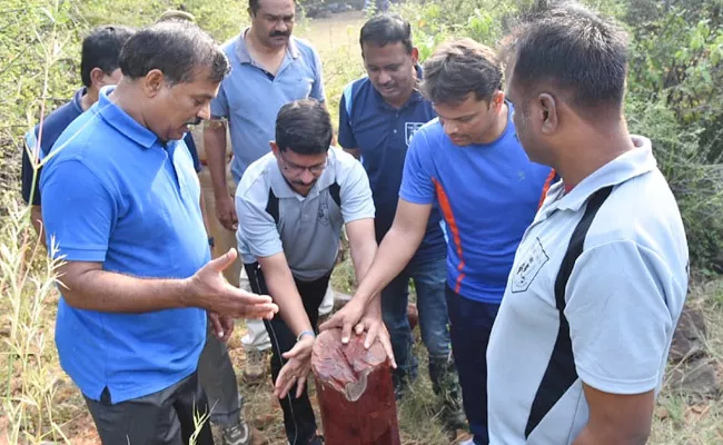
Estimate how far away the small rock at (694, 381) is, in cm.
356.9
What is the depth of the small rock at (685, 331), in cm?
383.6
